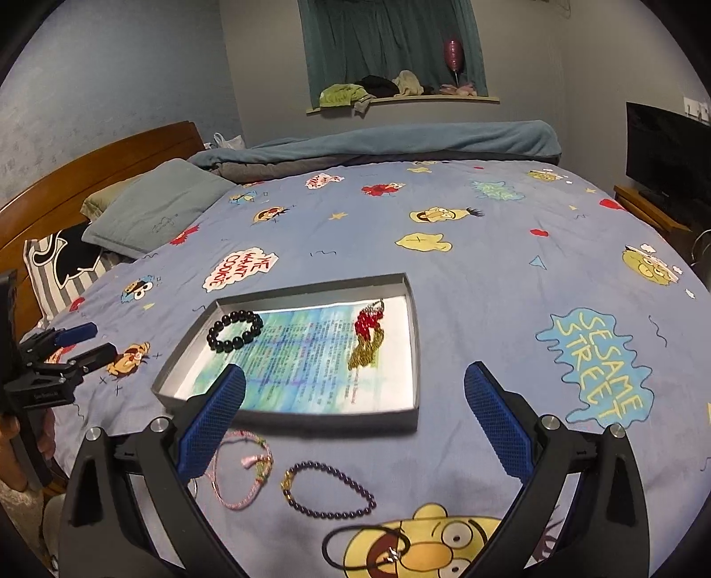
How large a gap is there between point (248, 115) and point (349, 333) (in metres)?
2.562

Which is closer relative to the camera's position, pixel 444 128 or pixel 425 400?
pixel 425 400

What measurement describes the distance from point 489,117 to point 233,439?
8.213 feet

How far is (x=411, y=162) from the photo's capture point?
1026 mm

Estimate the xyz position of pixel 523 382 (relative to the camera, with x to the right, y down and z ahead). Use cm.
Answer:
(16.2, 8.5, 21.0)

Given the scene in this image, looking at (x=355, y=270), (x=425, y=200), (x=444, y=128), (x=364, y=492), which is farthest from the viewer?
(x=444, y=128)

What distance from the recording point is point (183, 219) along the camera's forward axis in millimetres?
849

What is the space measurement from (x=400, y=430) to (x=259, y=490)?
133 millimetres

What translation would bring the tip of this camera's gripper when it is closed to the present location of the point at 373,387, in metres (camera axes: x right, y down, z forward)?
(0.020, 0.054, 0.116)

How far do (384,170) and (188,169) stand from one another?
952 millimetres

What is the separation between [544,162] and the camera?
0.858 metres

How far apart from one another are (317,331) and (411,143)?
3.342ft

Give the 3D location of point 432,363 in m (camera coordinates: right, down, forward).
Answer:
(0.079, 0.071, 0.255)

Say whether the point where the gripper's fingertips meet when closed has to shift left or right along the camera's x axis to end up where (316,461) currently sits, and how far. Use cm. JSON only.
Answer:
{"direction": "left", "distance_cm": 3.0}

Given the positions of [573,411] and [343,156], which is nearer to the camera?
[573,411]

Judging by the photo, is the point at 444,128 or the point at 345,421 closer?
the point at 345,421

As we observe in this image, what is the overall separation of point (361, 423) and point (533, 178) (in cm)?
89.0

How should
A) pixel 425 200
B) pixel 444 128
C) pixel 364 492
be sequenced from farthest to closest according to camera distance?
1. pixel 444 128
2. pixel 425 200
3. pixel 364 492

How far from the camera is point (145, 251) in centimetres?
70.5

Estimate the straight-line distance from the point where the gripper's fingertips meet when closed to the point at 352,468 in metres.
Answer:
0.116

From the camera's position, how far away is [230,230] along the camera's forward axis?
73.0 centimetres

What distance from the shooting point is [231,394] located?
0.092 meters

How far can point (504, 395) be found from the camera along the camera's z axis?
0.256 ft

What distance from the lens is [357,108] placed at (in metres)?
1.871

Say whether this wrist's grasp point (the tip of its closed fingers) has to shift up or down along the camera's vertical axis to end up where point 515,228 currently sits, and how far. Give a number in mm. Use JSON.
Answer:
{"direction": "up", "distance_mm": 157}

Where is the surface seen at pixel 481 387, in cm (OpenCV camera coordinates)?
(4.9, 3.6, 9.1)

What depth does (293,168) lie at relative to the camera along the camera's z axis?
113.9 cm
